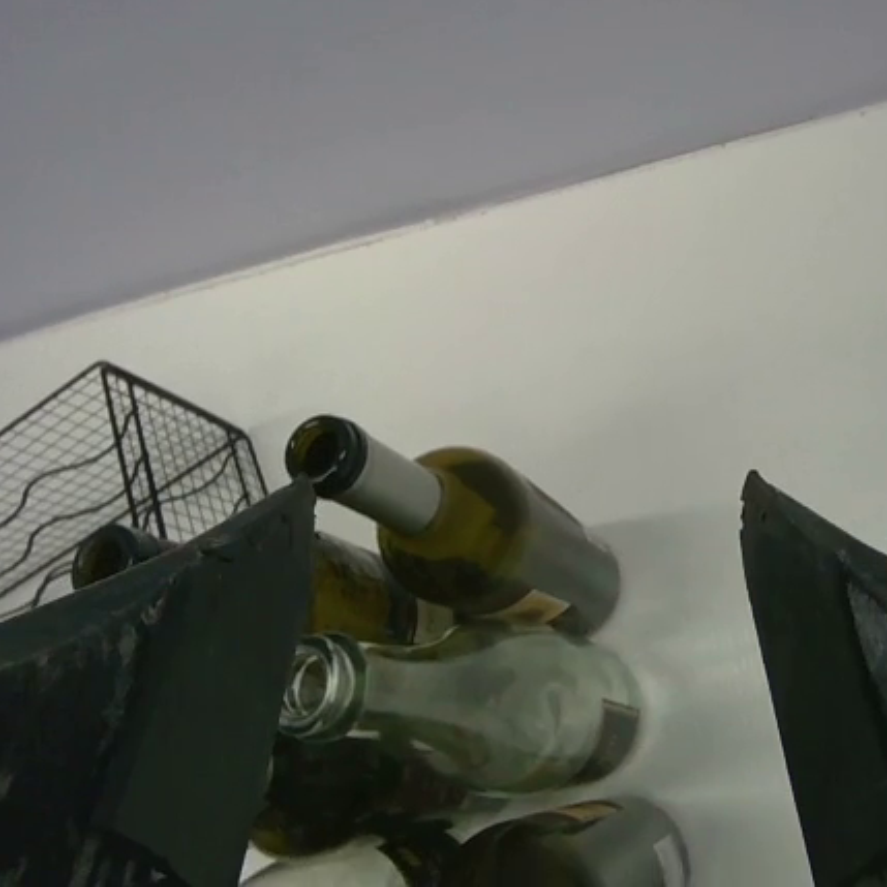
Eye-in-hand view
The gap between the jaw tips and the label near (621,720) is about 33.3 cm.
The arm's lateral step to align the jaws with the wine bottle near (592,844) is 1.9 cm right.
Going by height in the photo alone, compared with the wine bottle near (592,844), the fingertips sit higher.
